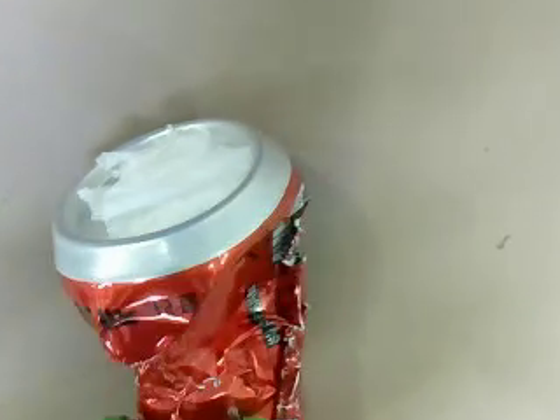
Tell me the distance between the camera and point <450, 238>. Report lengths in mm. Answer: roughly 182 mm
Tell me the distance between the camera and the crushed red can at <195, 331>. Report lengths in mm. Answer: roughly 123 mm
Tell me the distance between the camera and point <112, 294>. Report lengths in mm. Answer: roughly 118 mm
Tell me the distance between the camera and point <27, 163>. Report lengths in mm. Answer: roughly 147 mm
